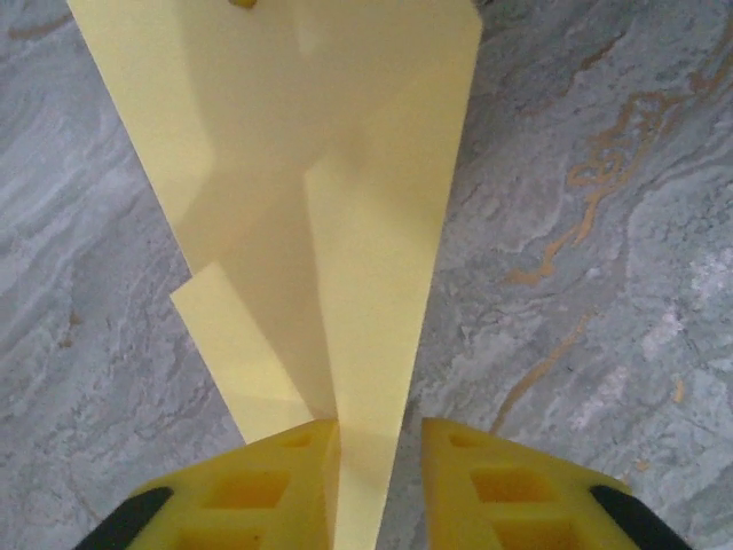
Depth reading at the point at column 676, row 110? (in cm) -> 10.0 centimeters
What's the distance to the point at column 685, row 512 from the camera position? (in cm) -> 10.1 centimeters
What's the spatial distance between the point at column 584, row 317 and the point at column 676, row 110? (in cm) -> 5.1 centimeters
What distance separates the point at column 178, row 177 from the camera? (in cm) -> 12.0 centimeters
